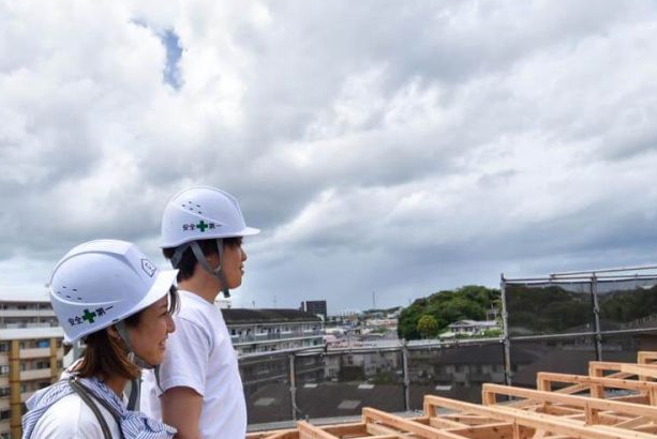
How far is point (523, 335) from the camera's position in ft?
41.3

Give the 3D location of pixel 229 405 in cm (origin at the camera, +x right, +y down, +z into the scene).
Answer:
(-36, 68, 207)

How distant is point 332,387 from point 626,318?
22.6 ft

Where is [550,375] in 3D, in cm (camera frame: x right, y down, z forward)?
(318, 229, 856)

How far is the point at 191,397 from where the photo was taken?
6.09ft

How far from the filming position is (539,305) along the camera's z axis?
1286 cm

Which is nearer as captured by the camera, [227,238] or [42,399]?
[42,399]

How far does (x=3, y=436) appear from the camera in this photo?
125ft

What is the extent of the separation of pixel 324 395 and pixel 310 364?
0.68 meters

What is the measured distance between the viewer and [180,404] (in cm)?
184

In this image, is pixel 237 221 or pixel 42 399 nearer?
pixel 42 399

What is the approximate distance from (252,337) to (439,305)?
34.3 metres

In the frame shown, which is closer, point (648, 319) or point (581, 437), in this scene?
point (581, 437)

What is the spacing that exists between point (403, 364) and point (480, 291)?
62.9m

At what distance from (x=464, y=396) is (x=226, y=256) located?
408 inches

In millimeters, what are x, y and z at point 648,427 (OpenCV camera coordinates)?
(3218, 2131, 5996)

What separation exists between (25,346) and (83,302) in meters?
45.2

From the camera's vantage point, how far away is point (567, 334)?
12.7 m

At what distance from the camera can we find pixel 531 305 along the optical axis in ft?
42.1

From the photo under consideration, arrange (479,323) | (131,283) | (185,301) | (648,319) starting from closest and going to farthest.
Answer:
(131,283), (185,301), (648,319), (479,323)

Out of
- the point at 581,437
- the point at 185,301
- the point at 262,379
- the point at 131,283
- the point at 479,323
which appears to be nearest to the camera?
the point at 131,283

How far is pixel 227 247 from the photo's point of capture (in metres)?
2.36

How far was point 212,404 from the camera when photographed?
2.03 metres
